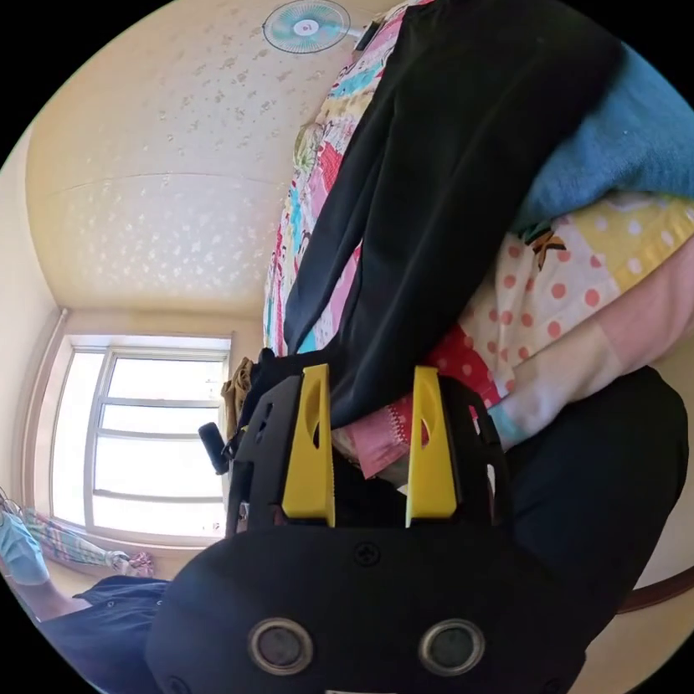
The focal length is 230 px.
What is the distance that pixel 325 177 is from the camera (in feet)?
1.86

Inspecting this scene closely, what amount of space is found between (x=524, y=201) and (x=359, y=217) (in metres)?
0.23

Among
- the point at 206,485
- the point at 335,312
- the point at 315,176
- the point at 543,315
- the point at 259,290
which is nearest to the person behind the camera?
the point at 543,315

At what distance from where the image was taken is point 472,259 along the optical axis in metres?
0.12

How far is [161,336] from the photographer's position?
5.811 ft

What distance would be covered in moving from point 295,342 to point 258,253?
4.530ft

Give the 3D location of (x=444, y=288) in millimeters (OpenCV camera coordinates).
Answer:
(57, -36, 131)

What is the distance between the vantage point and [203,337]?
1.89 m

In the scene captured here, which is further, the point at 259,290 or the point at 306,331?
the point at 259,290

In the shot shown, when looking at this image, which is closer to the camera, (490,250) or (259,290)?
(490,250)

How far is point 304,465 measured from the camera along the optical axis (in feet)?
0.22

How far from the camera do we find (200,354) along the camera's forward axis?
196.1 cm

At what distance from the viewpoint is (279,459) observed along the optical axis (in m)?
0.07

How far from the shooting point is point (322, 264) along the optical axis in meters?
0.40

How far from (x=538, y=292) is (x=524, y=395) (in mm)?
62

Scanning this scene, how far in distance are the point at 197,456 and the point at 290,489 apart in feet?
6.60

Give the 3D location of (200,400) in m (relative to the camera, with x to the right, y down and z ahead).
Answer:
(-1.249, 0.420, 1.752)

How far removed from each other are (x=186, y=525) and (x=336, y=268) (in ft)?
6.50

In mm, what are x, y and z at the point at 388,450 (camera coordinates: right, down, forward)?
(39, 99, 208)

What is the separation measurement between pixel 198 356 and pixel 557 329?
2.38m

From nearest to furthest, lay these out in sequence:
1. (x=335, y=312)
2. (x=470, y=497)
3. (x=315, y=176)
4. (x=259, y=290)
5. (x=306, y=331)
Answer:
(x=470, y=497)
(x=335, y=312)
(x=306, y=331)
(x=315, y=176)
(x=259, y=290)

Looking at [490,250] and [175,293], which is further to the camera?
[175,293]

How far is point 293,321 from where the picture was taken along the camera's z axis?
60.1cm
